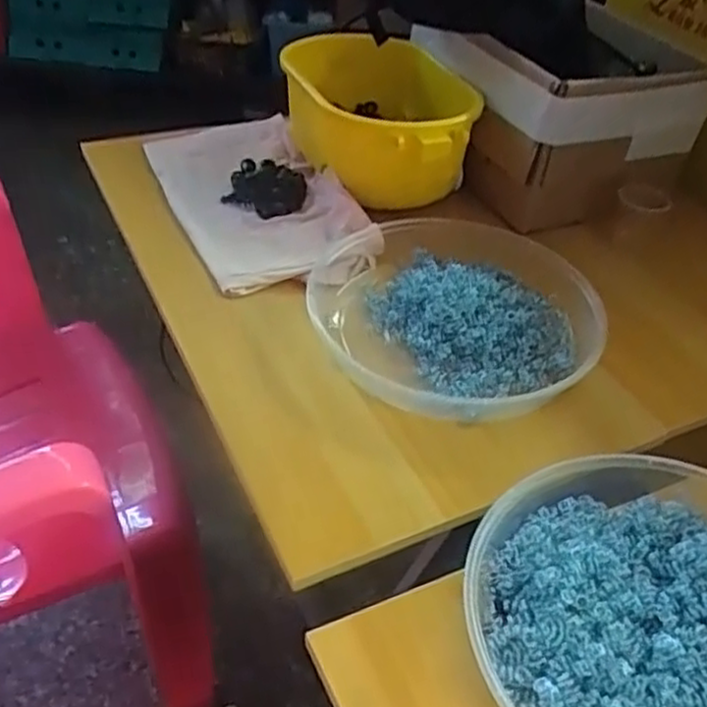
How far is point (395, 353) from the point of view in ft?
1.952

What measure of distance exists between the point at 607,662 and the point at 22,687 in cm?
74.9

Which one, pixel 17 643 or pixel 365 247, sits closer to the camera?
pixel 365 247

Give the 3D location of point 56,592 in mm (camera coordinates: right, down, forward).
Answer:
(-259, 209, 663)

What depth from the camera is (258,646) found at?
92.7cm

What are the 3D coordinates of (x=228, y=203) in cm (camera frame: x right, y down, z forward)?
(-11.8, -14.2, 72.1)

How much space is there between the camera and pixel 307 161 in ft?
2.544

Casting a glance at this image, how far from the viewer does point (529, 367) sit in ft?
1.889

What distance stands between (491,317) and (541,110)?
0.685ft

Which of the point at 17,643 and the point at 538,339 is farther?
the point at 17,643

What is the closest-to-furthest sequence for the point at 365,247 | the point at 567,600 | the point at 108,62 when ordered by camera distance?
the point at 567,600 → the point at 365,247 → the point at 108,62

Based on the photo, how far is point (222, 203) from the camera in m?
0.724

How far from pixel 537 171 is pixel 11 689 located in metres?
0.817

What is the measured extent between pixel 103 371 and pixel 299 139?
1.141 ft

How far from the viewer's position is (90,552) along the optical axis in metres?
0.663

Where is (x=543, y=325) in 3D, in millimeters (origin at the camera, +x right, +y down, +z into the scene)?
(154, -23, 606)

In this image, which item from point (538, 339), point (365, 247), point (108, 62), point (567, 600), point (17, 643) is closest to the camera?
point (567, 600)

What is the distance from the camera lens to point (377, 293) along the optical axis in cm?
64.3

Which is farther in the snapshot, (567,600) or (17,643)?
(17,643)

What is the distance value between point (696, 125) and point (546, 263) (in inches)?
9.52

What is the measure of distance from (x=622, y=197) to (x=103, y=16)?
1.281 m

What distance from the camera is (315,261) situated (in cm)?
63.8

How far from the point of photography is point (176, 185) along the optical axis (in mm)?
777
